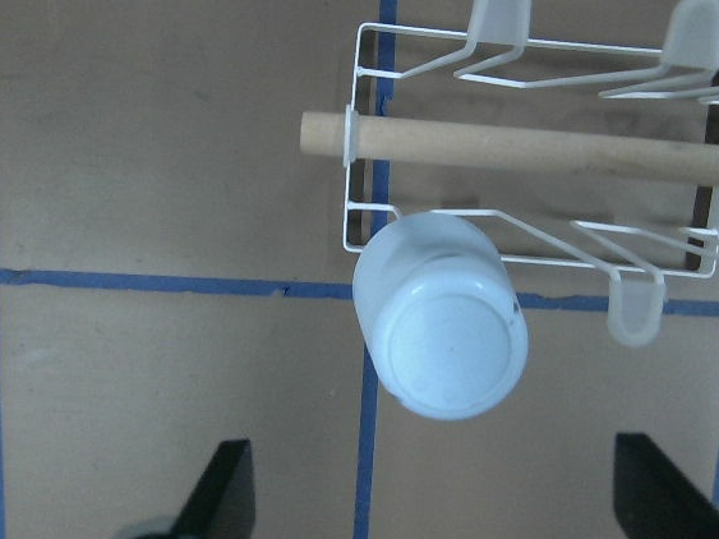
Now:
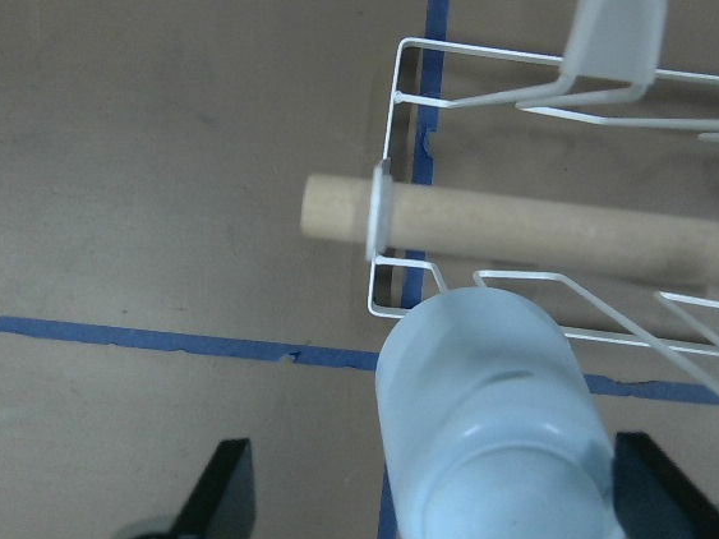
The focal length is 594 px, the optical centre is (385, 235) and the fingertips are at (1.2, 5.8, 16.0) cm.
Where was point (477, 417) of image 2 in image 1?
[423, 279]
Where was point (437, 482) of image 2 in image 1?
[398, 322]
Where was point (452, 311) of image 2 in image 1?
[407, 225]
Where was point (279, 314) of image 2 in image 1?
[270, 256]
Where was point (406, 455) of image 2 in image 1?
[376, 310]
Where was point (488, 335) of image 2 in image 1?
[432, 236]
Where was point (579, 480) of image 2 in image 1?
[494, 317]
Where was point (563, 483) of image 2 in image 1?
[484, 319]
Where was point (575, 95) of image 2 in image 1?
[485, 60]
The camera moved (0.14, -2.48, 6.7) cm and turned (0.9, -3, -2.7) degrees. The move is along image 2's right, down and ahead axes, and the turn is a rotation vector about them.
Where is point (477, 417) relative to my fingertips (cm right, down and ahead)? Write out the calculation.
Same point in image 1: (423, 279)
Lens distortion: small
Corrected for the turn = (423, 279) rotated by (-0.9, 3, 2.7) degrees = (452, 291)
Disparity in y = 291 − 417 = -126 px
Pixels from centre = 291 − 235 = 56 px
Depth = (focal length × move down − pixels from centre × move ahead) / disparity = (594 × (-2.48) − 56 × 6.7) / (-126) = (-1473.12 − 375.2) / (-126) = -1848.32 / (-126) = 14.7 cm
Right of the camera = (x − centre x) × depth / focal length = (477 − 385) × 14.7 / 594 = 2.3 cm
Down from the camera = (y − centre y) × depth / focal length = (417 − 235) × 14.7 / 594 = 4.5 cm
Offset = (right, down, depth) − fingertips = (2.3, 4.5, 14.7) − (1.2, 5.8, 16.0) = (1.1, -1.3, -1.3) cm
Would the fingertips close on that exact spot? maybe
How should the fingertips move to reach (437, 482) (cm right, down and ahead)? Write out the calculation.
Same point in image 1: (398, 322)
Lens distortion: small
Corrected for the turn = (398, 322) rotated by (-0.9, 3, 2.7) degrees = (425, 333)
Disparity in y = 333 − 482 = -149 px
Pixels from centre = 333 − 235 = 98 px
Depth = (focal length × move down − pixels from centre × move ahead) / disparity = (594 × (-2.48) − 98 × 6.7) / (-149) = (-1473.12 − 656.6) / (-149) = -2129.72 / (-149) = 14.3 cm
Right of the camera = (x − centre x) × depth / focal length = (437 − 385) × 14.3 / 594 = 1.3 cm
Down from the camera = (y − centre y) × depth / focal length = (482 − 235) × 14.3 / 594 = 5.9 cm
Offset = (right, down, depth) − fingertips = (1.3, 5.9, 14.3) − (1.2, 5.8, 16.0) = (0.1, 0.1, -1.7) cm
Would the fingertips close on that exact spot? yes
